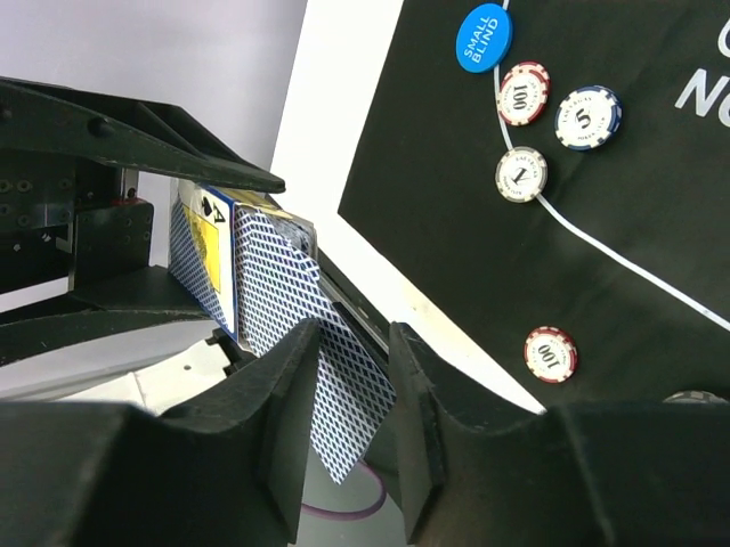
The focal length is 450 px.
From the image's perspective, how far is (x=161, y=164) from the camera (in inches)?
7.61

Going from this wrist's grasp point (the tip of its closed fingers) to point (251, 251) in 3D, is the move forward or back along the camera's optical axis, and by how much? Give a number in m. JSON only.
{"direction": "forward", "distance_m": 0.025}

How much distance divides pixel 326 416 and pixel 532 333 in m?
0.236

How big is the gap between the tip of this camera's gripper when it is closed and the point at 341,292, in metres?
0.396

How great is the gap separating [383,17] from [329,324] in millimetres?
397

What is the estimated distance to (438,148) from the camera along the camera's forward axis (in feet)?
1.326

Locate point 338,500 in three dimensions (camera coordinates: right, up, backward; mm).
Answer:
(-32, -301, -587)

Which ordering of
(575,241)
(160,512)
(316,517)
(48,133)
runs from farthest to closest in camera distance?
(316,517) > (575,241) > (48,133) > (160,512)

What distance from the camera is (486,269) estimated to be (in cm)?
37.9

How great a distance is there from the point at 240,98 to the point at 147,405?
412 mm

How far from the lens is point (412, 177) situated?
433 millimetres

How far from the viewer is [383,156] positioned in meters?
0.461

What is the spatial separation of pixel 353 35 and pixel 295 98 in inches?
4.94

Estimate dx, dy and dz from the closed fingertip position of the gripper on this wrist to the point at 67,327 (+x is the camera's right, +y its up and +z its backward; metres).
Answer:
(-0.132, -0.007, -0.054)

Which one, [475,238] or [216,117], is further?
[216,117]

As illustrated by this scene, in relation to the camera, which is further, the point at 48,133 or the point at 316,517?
the point at 316,517

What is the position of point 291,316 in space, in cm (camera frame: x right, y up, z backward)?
(-2.5, -1.6, -16.0)

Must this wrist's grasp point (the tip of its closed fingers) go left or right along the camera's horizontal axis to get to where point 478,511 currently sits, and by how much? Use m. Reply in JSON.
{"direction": "right", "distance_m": 0.016}

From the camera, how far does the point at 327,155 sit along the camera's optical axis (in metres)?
0.534

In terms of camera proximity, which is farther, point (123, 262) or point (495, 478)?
point (123, 262)

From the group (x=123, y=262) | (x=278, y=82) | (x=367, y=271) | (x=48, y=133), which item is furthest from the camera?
(x=278, y=82)

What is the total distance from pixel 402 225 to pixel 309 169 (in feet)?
0.578

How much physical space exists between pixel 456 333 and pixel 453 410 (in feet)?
1.138

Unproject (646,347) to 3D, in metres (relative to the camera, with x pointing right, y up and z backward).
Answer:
(0.185, -0.049, -0.290)

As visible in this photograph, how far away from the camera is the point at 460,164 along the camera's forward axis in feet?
1.273

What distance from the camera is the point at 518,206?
0.350 m

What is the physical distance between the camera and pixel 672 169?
0.878 ft
